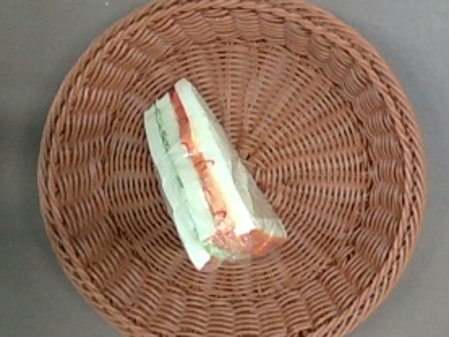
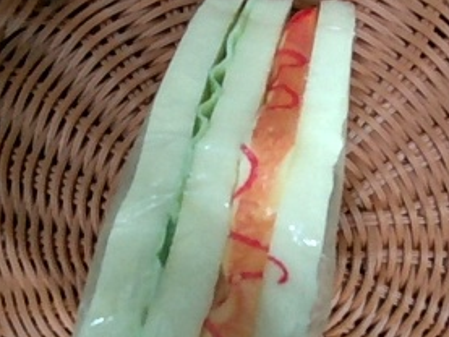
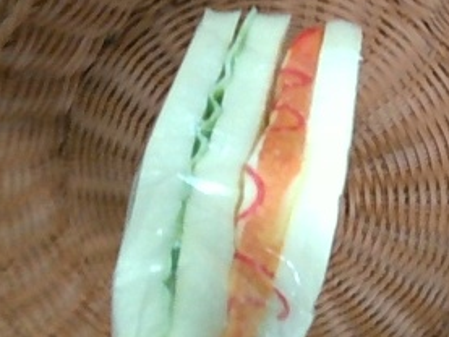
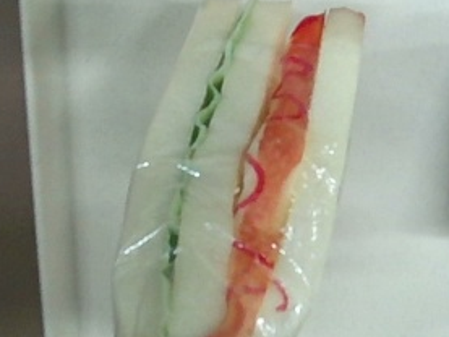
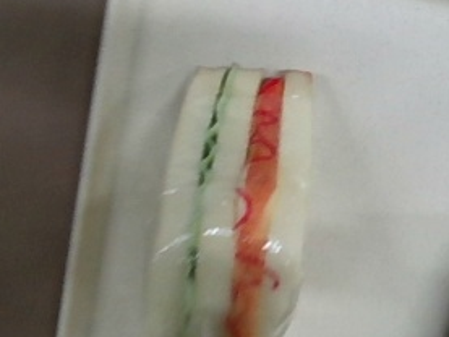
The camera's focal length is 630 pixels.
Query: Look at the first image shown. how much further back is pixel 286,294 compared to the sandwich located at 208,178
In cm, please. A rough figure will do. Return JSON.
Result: {"result_cm": 9}
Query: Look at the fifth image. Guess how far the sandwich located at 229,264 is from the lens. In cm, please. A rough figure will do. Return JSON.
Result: {"result_cm": 20}
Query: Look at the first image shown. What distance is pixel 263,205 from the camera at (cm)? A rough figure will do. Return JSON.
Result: {"result_cm": 45}
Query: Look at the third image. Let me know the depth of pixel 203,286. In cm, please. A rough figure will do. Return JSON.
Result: {"result_cm": 14}
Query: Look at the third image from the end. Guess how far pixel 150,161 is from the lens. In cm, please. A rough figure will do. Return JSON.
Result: {"result_cm": 16}
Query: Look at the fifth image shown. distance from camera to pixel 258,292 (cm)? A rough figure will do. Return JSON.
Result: {"result_cm": 20}
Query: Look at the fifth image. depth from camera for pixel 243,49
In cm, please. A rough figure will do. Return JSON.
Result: {"result_cm": 26}
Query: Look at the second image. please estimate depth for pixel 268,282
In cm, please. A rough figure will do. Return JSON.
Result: {"result_cm": 14}
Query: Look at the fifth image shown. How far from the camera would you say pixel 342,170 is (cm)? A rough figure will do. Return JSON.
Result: {"result_cm": 27}
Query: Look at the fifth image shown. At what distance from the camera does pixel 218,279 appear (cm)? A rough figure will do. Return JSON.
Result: {"result_cm": 20}
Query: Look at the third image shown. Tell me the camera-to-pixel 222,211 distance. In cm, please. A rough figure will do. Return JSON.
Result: {"result_cm": 15}
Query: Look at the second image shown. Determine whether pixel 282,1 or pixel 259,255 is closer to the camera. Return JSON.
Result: {"result": "pixel 259,255"}
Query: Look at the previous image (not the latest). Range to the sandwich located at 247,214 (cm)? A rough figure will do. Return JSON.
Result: {"result_cm": 15}
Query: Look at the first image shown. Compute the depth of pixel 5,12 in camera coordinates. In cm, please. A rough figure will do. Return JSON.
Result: {"result_cm": 53}
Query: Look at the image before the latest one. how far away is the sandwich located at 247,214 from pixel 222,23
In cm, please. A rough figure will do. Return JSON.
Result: {"result_cm": 7}
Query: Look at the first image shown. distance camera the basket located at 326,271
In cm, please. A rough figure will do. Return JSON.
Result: {"result_cm": 52}
